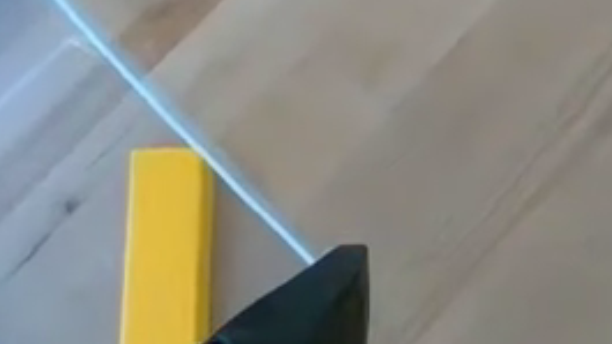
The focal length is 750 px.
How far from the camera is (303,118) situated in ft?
1.031

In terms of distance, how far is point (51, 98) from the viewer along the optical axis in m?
0.342

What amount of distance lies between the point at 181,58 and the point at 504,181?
146mm

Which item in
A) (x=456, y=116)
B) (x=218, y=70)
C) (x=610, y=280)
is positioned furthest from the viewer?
(x=218, y=70)

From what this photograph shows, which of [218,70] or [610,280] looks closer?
[610,280]

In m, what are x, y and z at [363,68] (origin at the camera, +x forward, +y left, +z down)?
(0.311, -0.025, -0.043)

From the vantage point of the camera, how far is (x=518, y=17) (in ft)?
0.981

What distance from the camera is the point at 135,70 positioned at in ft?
1.100

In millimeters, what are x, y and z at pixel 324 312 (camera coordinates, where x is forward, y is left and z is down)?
(82, -2, 15)

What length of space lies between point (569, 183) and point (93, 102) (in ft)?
0.662

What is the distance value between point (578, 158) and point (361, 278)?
213 millimetres

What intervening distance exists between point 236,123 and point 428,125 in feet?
0.262

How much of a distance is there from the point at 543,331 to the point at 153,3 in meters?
0.214

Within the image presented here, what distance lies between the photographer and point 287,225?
309mm

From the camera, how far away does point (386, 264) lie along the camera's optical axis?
296 millimetres

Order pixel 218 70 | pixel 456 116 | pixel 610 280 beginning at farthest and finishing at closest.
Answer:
pixel 218 70 > pixel 456 116 > pixel 610 280

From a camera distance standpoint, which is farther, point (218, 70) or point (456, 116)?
point (218, 70)

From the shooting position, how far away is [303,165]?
0.311 meters

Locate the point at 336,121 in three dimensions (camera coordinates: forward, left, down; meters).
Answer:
(0.311, -0.013, -0.021)

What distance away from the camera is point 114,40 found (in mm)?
340

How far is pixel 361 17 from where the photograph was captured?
0.315 meters

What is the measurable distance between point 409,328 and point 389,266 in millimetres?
26
